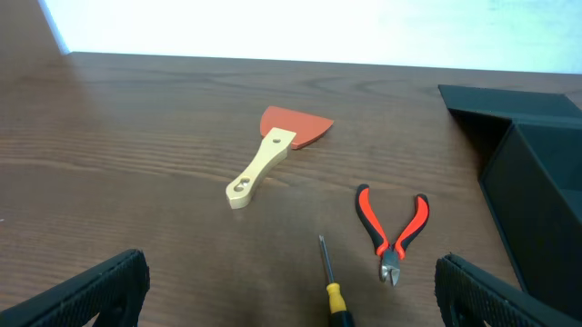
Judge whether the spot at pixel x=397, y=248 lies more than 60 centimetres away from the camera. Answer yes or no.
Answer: no
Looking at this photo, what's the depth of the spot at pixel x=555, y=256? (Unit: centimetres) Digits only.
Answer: 21.0
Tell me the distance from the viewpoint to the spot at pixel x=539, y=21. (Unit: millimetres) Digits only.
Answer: 498
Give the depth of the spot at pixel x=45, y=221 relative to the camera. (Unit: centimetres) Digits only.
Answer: 29.2
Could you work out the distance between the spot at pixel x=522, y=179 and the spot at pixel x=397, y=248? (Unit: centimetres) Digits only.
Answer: 12.5
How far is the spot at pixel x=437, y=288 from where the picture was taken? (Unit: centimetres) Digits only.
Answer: 9.5
